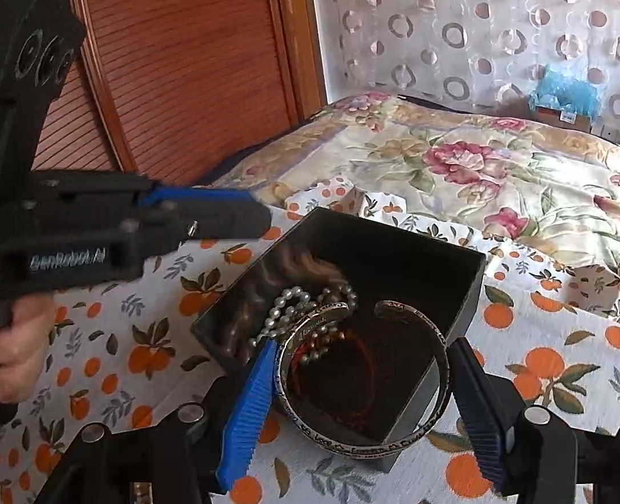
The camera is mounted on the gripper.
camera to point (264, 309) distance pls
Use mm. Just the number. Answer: 233
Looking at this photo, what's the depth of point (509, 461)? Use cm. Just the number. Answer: 5.9
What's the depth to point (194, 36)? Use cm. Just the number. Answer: 87.1
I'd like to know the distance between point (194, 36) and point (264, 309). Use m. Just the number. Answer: 0.984
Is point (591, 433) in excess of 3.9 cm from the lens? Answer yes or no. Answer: yes
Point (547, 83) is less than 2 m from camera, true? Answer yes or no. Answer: yes
